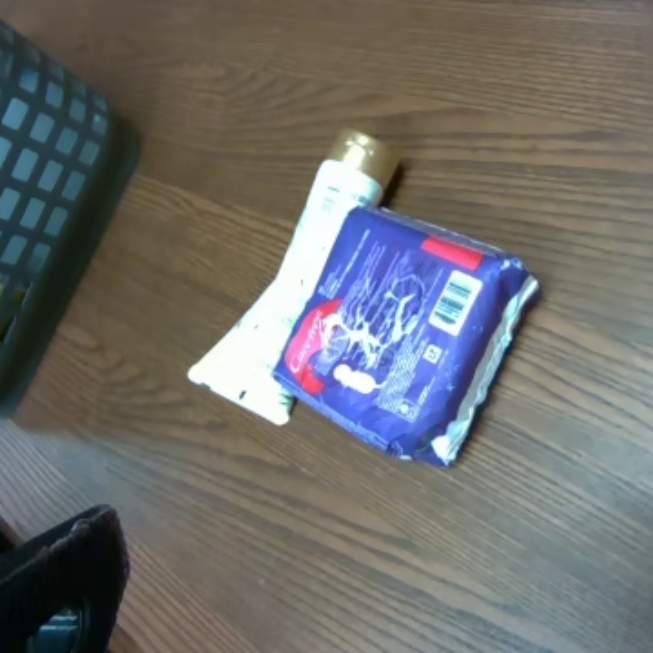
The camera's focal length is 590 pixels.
- tool tip to the purple packet at (396, 327) along axis: 235 millimetres.
- the white tube at (285, 289) lateral offset relative to the gripper: 87 millimetres left.
- forward gap from the gripper tips along the tool axis to the white tube at (285, 289): 316 millimetres.
- sideways alignment to the purple packet at (396, 327): 7 millimetres left.
